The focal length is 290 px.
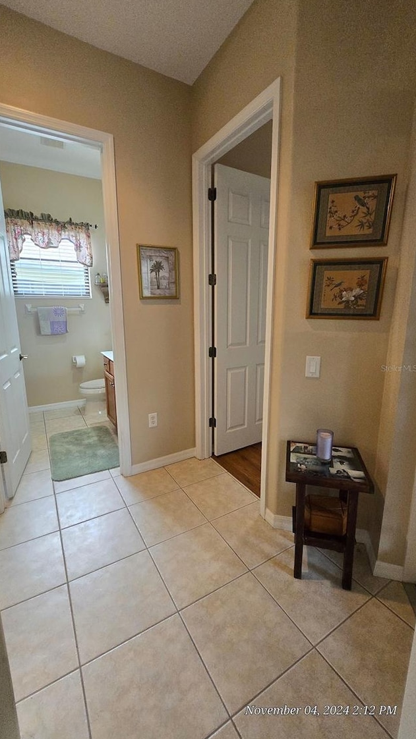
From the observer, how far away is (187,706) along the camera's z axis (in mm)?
998

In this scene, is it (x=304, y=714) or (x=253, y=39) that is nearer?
(x=304, y=714)

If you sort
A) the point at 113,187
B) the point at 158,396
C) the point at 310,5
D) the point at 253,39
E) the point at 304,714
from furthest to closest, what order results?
1. the point at 158,396
2. the point at 113,187
3. the point at 253,39
4. the point at 310,5
5. the point at 304,714

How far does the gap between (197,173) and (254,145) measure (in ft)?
1.78

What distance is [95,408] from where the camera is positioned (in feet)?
12.6

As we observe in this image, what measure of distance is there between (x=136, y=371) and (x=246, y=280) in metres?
1.18

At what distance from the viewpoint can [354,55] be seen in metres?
1.27

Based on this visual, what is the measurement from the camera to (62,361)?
374 centimetres

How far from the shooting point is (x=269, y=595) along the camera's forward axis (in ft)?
4.51

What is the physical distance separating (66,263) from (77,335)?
90 cm

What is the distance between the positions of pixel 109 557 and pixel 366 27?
2781 millimetres

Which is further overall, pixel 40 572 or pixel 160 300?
pixel 160 300

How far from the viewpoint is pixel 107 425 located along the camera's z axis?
327 centimetres

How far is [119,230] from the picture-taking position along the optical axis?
199 cm

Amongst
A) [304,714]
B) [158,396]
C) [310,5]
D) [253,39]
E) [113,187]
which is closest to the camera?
[304,714]

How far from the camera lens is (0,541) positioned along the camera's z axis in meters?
1.69

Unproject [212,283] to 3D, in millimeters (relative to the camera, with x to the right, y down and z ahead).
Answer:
(35, -682, 2307)

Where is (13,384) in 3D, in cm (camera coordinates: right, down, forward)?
(-151, 11, 227)

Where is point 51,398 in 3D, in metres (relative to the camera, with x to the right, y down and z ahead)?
(-2.01, 0.37, 3.74)

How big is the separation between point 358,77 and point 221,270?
4.16 ft

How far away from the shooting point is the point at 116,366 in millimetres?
2172

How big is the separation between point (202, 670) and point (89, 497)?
132 centimetres

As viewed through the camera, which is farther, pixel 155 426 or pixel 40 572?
pixel 155 426
